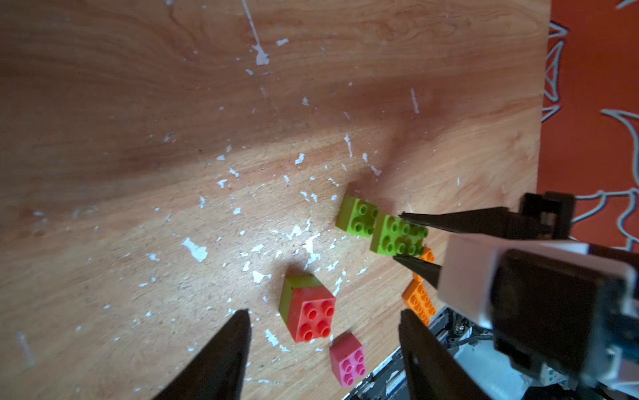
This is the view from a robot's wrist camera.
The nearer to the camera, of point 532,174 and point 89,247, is point 89,247.
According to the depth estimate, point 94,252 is 13.5 cm from the camera.
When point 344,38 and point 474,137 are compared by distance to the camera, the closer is point 344,38.
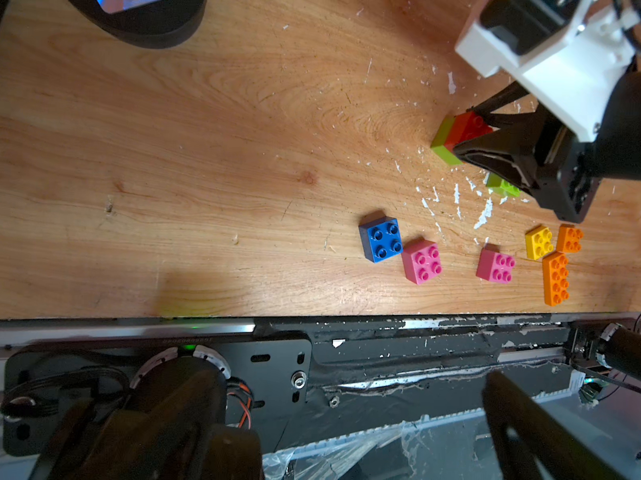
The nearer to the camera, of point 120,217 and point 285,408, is point 120,217.
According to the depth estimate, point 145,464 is 7.4 cm from the camera.
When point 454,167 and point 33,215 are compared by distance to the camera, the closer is point 33,215.
